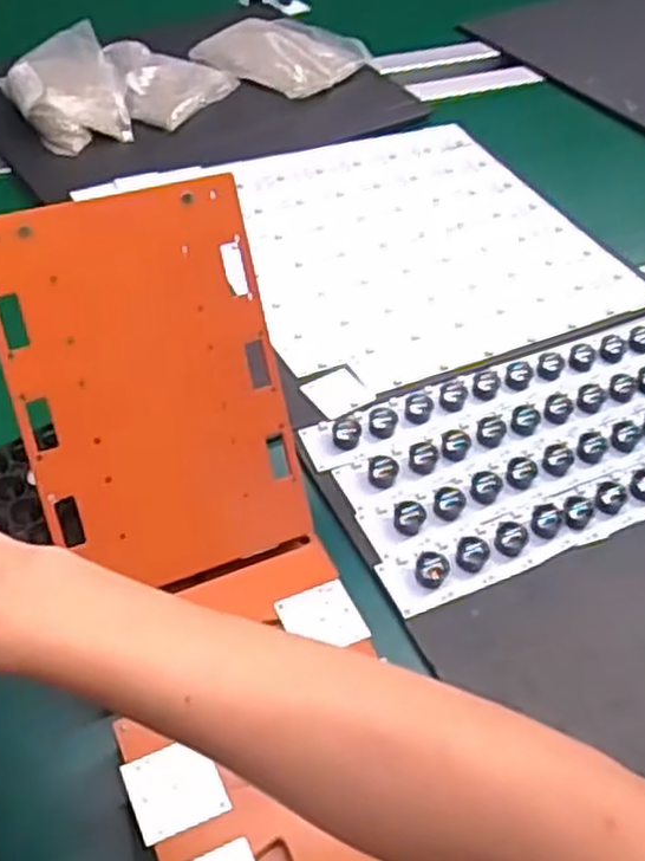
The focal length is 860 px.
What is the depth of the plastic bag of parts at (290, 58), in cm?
108.9
